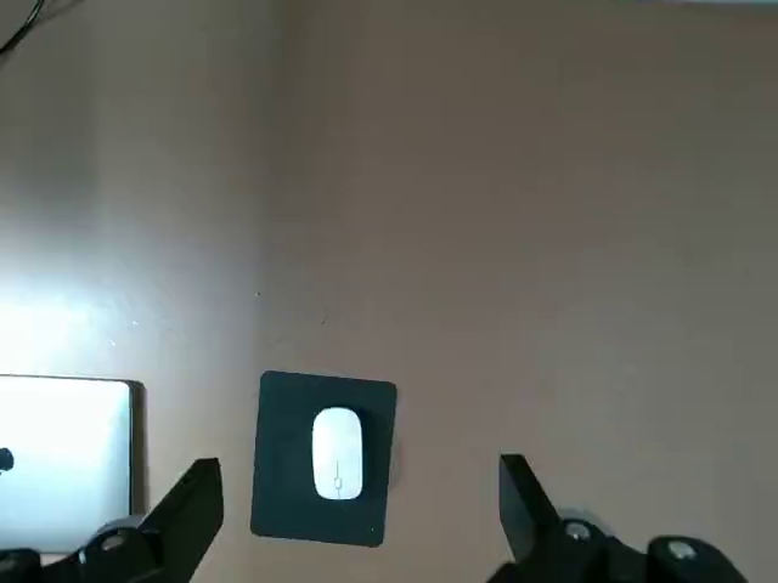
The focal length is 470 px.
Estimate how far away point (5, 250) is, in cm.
55.8
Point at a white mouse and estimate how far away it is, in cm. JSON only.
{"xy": [336, 424], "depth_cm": 53.0}
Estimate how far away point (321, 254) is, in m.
0.552
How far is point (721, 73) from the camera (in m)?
0.530
